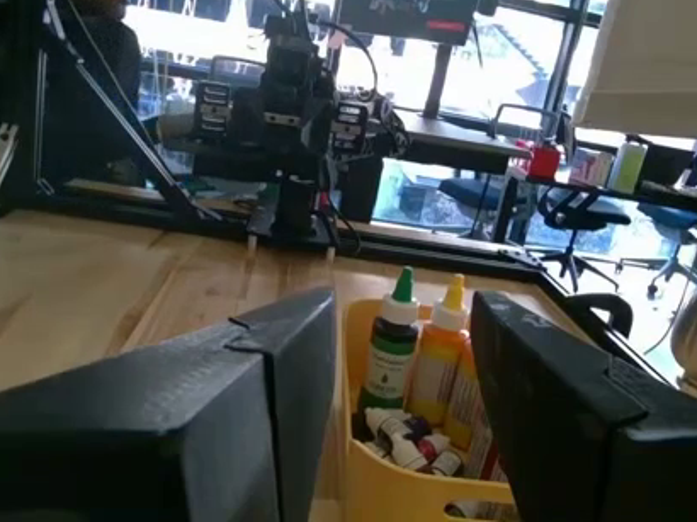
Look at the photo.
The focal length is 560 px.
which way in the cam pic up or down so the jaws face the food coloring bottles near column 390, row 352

down

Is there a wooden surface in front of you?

Yes, there is a light wooden tabletop in front of you.

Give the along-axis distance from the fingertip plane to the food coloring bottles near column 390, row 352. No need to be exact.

252 mm

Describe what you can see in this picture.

Your two dark gripper fingers reach over a wooden table toward a yellow container of bottles, with another robot arm, office chairs and large bright windows in the background.

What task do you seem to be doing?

You seem to be reaching toward a yellow container of bottles, perhaps to pick something out of it or move it.

